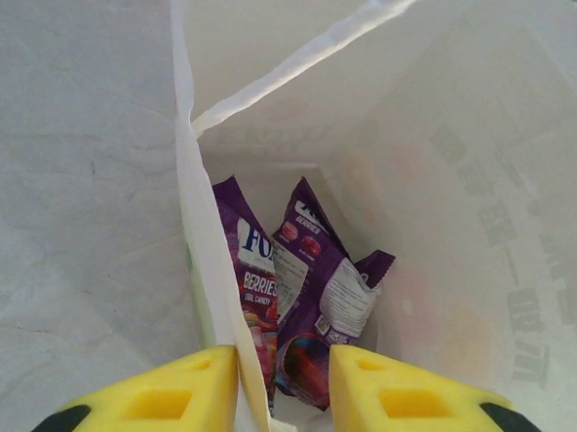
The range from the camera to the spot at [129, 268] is 32.2 centimetres.
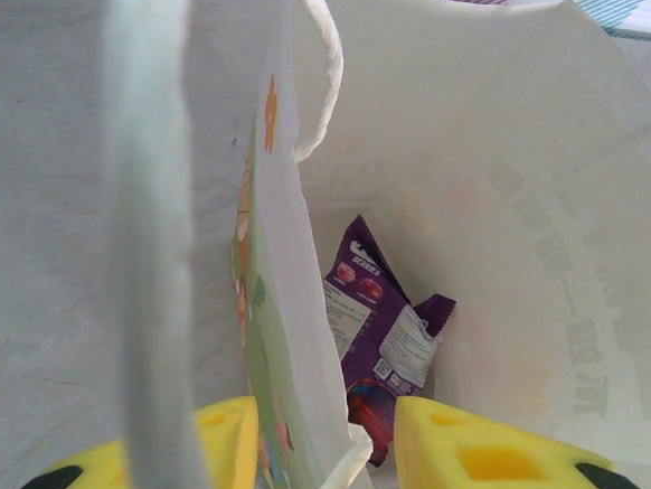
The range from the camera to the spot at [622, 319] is 19.0 centimetres.
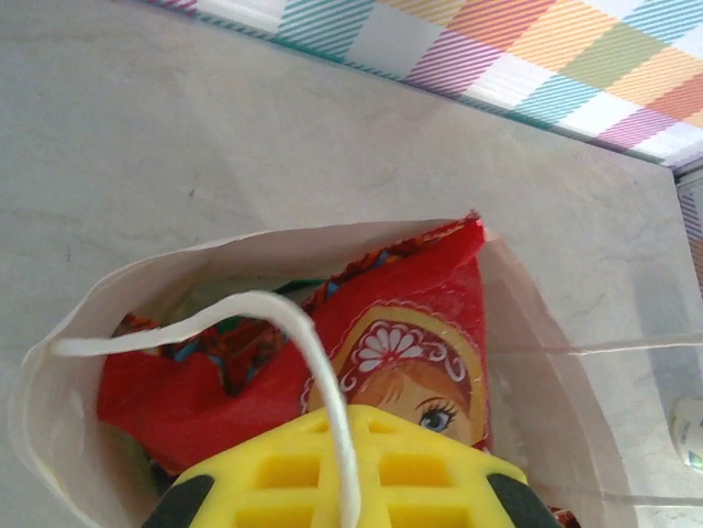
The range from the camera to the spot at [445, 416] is 15.3 centimetres.
